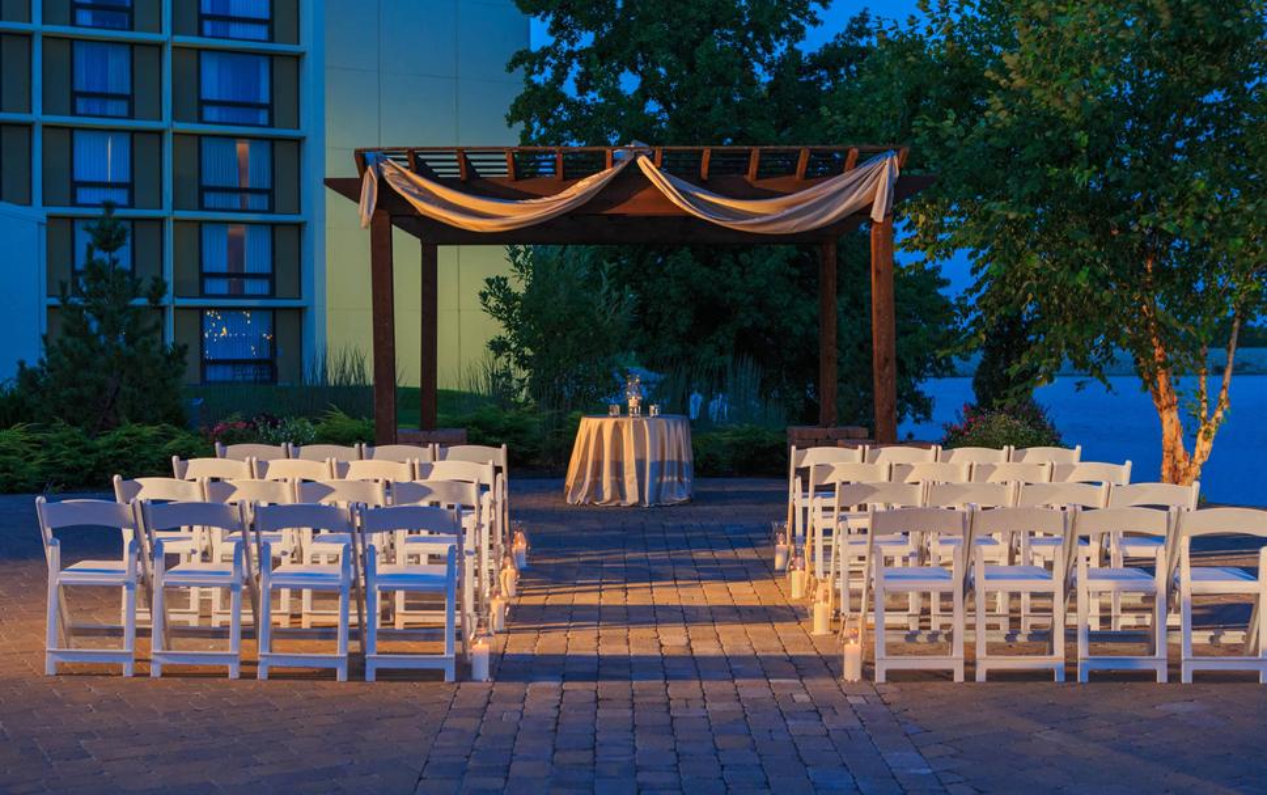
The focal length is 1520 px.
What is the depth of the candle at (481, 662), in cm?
705.1
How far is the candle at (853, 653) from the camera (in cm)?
706.2
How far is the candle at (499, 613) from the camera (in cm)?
832.8
